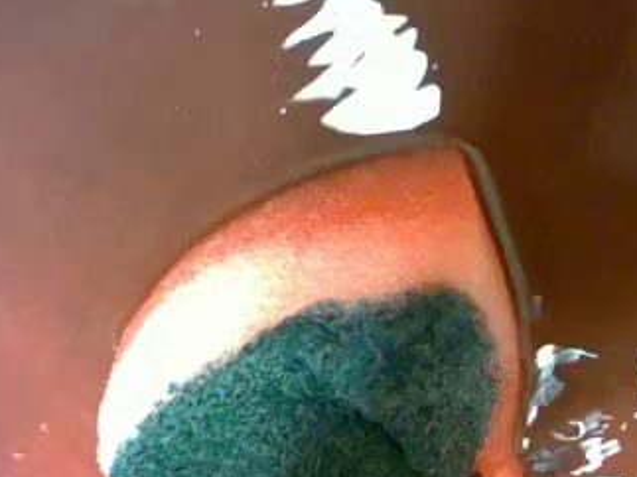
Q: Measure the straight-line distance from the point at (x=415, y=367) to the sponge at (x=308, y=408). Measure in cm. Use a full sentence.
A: The direct distance between the point at (x=415, y=367) and the sponge at (x=308, y=408) works out to 1.5 cm.
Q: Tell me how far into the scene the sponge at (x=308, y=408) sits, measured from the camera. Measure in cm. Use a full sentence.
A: The distance from the camera to the sponge at (x=308, y=408) is 8.1 cm.
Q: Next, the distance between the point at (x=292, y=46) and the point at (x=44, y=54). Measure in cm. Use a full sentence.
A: Going straight from the point at (x=292, y=46) to the point at (x=44, y=54) covers 3.1 cm.
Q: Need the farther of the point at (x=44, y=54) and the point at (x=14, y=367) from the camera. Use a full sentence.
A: As for the point at (x=44, y=54) and the point at (x=14, y=367), the farther away is the point at (x=14, y=367).
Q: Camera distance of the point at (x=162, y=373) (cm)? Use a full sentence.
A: The point at (x=162, y=373) has a depth from the camera of 9.1 cm.
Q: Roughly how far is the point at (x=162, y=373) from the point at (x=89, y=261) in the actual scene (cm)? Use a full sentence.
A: As the crow flies, the point at (x=162, y=373) to the point at (x=89, y=261) is 1.9 cm.
